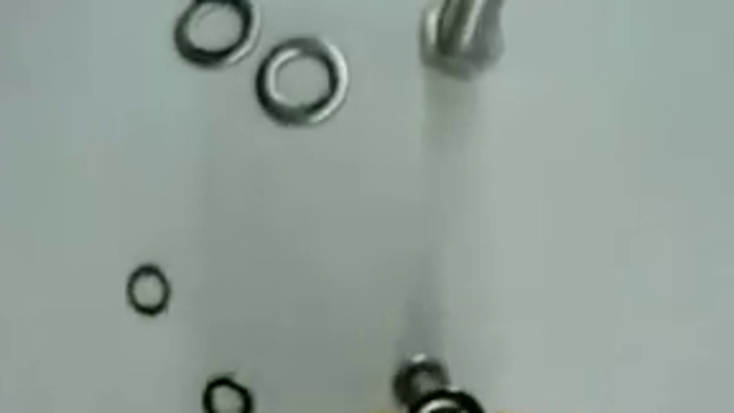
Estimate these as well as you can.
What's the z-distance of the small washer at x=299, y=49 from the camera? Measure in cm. about 19.8 centimeters
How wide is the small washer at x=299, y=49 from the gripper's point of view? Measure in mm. about 34 millimeters
